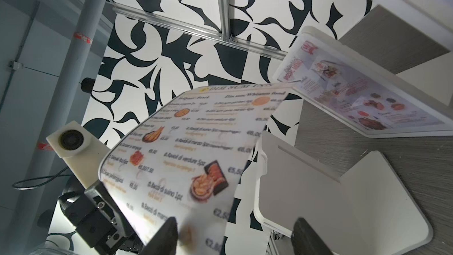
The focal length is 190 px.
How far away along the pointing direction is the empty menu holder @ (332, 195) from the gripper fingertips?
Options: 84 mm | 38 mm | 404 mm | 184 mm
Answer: 184 mm
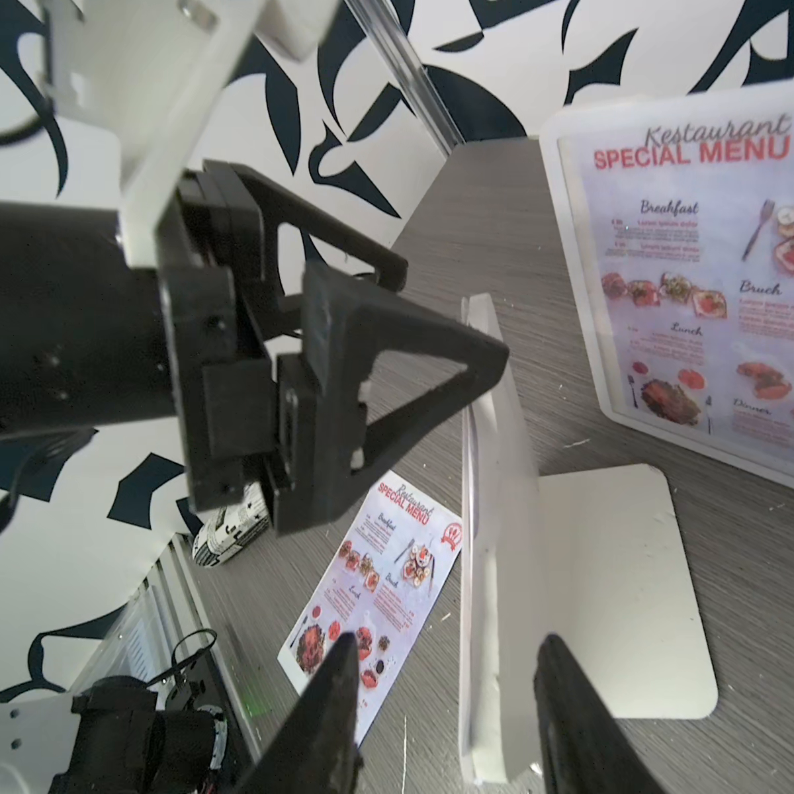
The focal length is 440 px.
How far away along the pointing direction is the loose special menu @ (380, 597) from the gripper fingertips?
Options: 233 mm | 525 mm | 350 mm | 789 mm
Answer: 233 mm
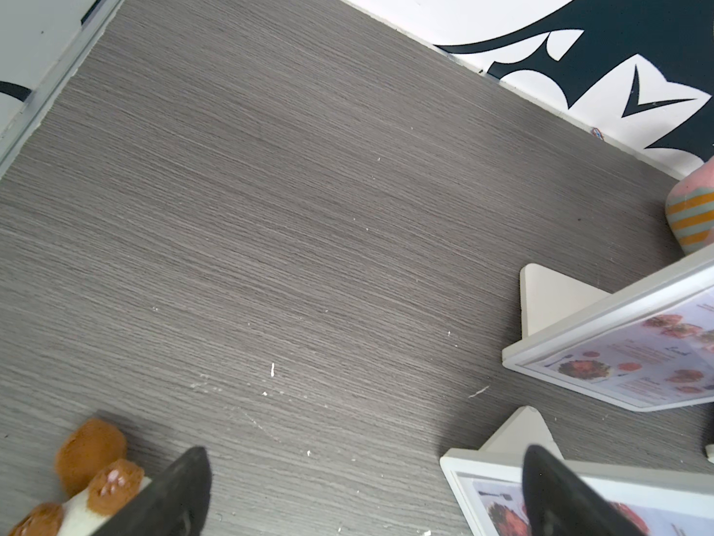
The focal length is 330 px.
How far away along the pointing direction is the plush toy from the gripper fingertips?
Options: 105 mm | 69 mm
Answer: 69 mm
